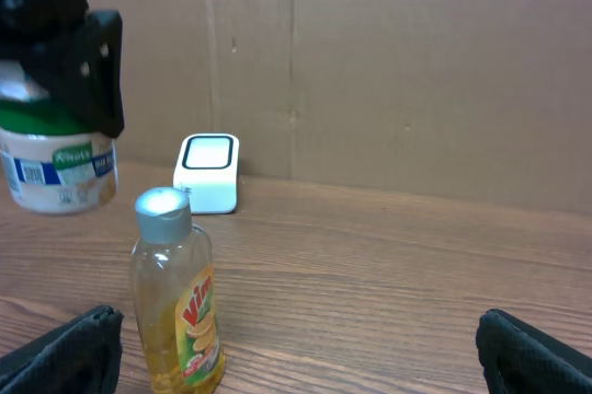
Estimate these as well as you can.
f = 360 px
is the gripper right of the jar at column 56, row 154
yes
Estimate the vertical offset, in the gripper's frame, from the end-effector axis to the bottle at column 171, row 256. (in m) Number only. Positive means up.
-0.051
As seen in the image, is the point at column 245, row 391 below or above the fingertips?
below
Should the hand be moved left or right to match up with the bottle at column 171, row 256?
left
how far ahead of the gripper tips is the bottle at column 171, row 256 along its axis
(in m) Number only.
0.107
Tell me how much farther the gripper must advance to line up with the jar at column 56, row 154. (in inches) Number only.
5.3
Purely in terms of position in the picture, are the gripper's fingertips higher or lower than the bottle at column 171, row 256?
lower
